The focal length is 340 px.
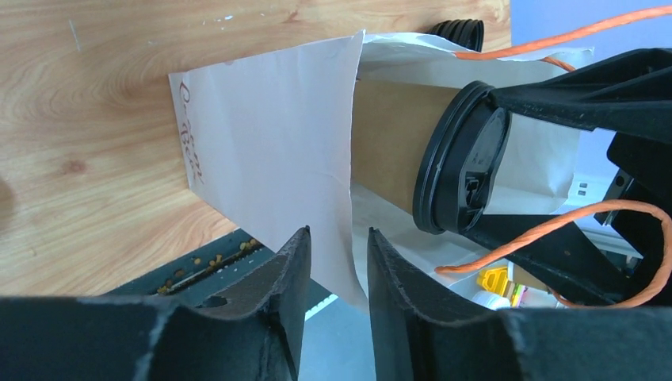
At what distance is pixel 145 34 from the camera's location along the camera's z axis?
29.9cm

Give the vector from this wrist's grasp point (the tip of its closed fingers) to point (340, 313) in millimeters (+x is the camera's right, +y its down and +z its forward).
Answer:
(-1, 158, 355)

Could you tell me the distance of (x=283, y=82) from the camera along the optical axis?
0.514ft

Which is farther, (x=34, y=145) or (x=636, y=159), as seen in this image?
(x=34, y=145)

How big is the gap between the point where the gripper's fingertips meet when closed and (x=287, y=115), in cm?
6.0

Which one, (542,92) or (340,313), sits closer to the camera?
(542,92)

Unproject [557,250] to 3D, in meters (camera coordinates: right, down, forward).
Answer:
(0.122, 0.032, 0.193)

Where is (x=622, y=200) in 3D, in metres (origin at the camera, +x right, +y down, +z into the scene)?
(0.153, 0.004, 0.185)

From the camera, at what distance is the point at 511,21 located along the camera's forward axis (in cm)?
68.0

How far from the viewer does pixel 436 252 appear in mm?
217

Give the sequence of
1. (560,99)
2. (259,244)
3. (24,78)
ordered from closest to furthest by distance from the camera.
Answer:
(560,99) → (24,78) → (259,244)

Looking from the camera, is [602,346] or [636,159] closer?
[602,346]

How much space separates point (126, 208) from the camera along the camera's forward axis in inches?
12.28

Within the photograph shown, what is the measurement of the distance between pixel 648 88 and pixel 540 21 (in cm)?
65.9

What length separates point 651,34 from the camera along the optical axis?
1.863 ft

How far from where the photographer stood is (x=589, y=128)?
14.5 cm

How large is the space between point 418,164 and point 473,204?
0.049 meters

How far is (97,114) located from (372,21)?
1.125ft

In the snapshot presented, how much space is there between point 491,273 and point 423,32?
53.2 centimetres

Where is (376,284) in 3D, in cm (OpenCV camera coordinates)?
(1.0, 2.7, 10.1)

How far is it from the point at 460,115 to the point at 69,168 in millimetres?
307

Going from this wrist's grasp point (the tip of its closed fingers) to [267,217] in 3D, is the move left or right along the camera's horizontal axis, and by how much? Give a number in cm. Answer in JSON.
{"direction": "left", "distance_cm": 4.2}

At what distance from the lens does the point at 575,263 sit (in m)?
0.186

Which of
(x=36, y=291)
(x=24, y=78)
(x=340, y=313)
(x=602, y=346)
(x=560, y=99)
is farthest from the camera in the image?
(x=340, y=313)

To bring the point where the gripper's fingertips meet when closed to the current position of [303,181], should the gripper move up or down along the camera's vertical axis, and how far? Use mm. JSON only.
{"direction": "up", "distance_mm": 23}

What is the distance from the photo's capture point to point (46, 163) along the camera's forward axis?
0.271 m

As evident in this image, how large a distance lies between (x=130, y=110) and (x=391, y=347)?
31.9 centimetres
